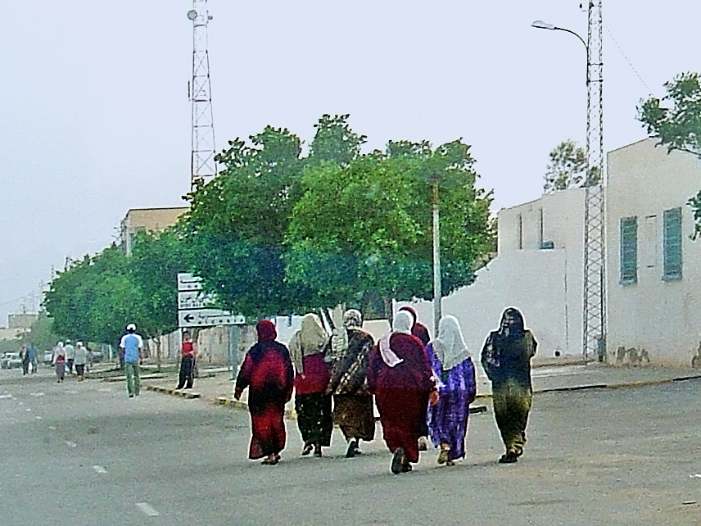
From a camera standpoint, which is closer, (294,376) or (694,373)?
(294,376)

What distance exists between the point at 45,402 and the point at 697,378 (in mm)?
17261

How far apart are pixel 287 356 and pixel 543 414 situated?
24.9ft

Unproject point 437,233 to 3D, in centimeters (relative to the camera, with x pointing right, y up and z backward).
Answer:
(150, 50, -2505)

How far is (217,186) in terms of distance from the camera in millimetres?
34336

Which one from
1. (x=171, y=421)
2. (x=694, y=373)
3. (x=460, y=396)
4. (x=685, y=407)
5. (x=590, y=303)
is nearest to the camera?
(x=460, y=396)

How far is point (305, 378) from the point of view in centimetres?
1746

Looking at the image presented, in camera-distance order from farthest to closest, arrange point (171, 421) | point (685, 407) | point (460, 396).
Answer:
point (171, 421) → point (685, 407) → point (460, 396)

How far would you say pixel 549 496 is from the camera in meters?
12.2

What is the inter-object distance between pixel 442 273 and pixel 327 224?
4.25 m

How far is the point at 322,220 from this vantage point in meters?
29.5

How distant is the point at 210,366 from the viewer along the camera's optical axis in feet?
235

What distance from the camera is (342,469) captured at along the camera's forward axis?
15.5 meters

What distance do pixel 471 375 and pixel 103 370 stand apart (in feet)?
215

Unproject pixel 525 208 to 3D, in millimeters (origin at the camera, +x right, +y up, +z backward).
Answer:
(6447, 2008, -53704)

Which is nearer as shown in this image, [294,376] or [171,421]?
[294,376]

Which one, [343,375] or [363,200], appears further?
[363,200]

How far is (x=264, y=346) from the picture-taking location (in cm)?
1709

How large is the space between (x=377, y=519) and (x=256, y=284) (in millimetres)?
24446

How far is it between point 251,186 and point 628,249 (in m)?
10.8

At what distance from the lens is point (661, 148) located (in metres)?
35.5

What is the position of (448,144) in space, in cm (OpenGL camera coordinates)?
(213, 258, -3177)

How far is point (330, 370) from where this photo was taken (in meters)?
17.2
